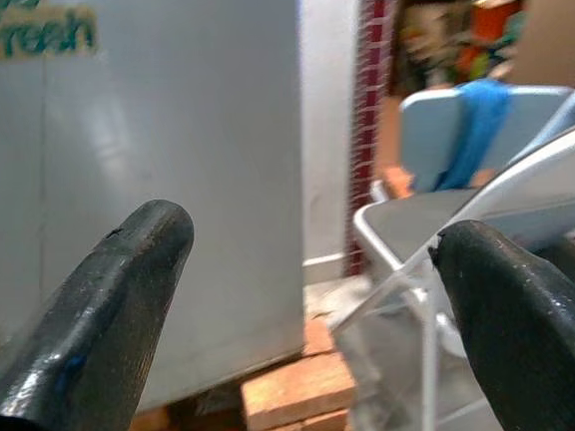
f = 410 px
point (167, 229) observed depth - 8.7 cm
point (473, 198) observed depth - 40.1 cm
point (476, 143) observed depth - 86.2 cm
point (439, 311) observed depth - 52.0 cm
